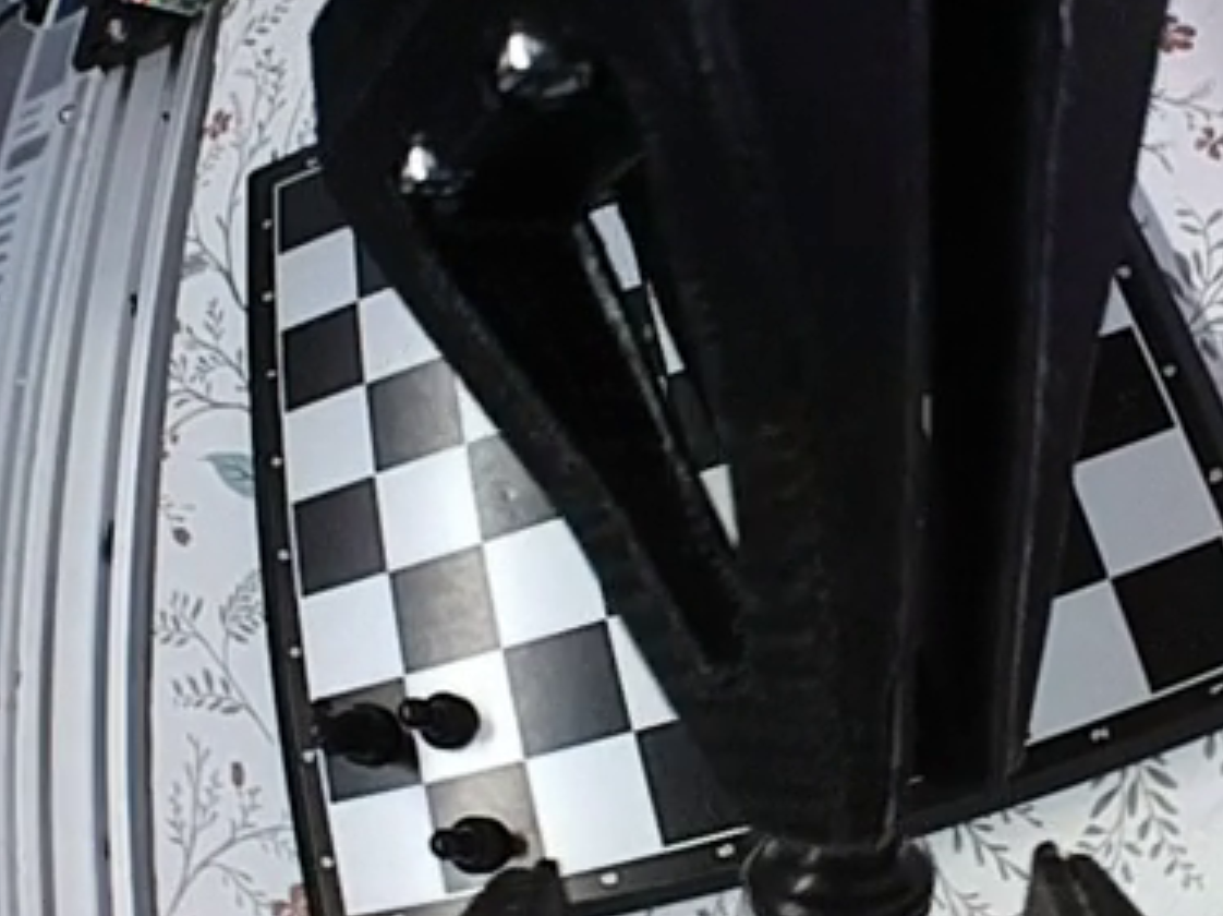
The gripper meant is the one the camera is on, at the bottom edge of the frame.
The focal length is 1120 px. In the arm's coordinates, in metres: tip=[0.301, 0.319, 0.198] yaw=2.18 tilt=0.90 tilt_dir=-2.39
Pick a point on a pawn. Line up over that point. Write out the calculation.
Pawn: at (449, 724)
Spot straight below the gripper: (792, 913)
Error right in the image ≈ -0.122 m
Error up in the image ≈ 0.036 m
Image right, in the arm's axes = (cos(yaw), sin(yaw)) = (cos(2.18), sin(2.18)) = (-0.572, 0.820)
Image up, in the arm's axes = (-sin(yaw), cos(yaw)) = (-0.820, -0.572)
Move = error right · image right + error up · image up = -0.122 · (-0.572, 0.820) + 0.036 · (-0.820, -0.572) = (0.040, -0.121) m
Target = tip + move = (0.301, 0.319) + (0.040, -0.121) = (0.341, 0.198) m
Length of the move = √(0.040² + (-0.121)²) = 0.127 m
Lined up before the move (within 0.02 m)? 0.127 ≥ 0.02, so no
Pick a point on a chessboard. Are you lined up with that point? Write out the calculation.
Chessboard: at (426, 577)
Spot straight below the gripper: (792, 913)
Error right in the image ≈ -0.136 m
Error up in the image ≈ 0.080 m
Image right, in the arm's axes = (cos(yaw), sin(yaw)) = (cos(2.18), sin(2.18)) = (-0.572, 0.820)
Image up, in the arm's axes = (-sin(yaw), cos(yaw)) = (-0.820, -0.572)
Move = error right · image right + error up · image up = -0.136 · (-0.572, 0.820) + 0.080 · (-0.820, -0.572) = (0.012, -0.157) m
Target = tip + move = (0.301, 0.319) + (0.012, -0.157) = (0.313, 0.162) m
Length of the move = √(0.012² + (-0.157)²) = 0.157 m
Lined up (within 0.02 m)? 0.157 ≥ 0.02, so no
